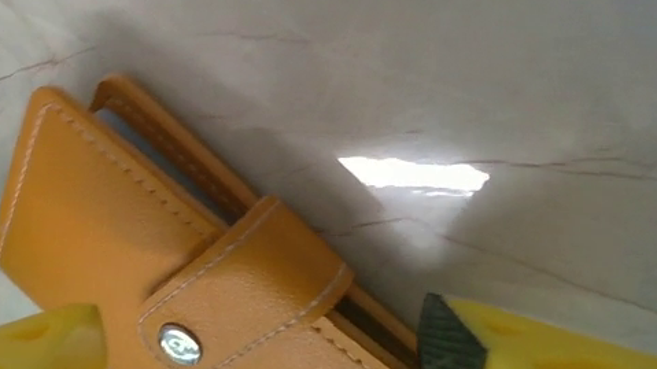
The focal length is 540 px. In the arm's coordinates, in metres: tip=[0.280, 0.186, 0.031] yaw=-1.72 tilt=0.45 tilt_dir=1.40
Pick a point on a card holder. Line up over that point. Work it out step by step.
Card holder: pixel (244, 331)
Spot straight below the gripper: (273, 314)
Offset right in the picture ≈ -0.006 m
Offset up in the picture ≈ -0.006 m
Picture right, in the arm's axes = (cos(yaw), sin(yaw)) = (cos(-1.72), sin(-1.72)) = (-0.149, -0.989)
Picture up, in the arm's axes = (-sin(yaw), cos(yaw)) = (0.989, -0.149)
Move = offset right × picture right + offset up × picture up = -0.006 × (-0.149, -0.989) + (-0.006) × (0.989, -0.149) = (-0.005, 0.007) m
New position = tip + move = (0.280, 0.186) + (-0.005, 0.007) = (0.275, 0.193) m
Length of the move = √((-0.005)² + 0.007²) = 0.009 m
Lined up to begin with (within 0.02 m)? 0.009 < 0.02, so yes
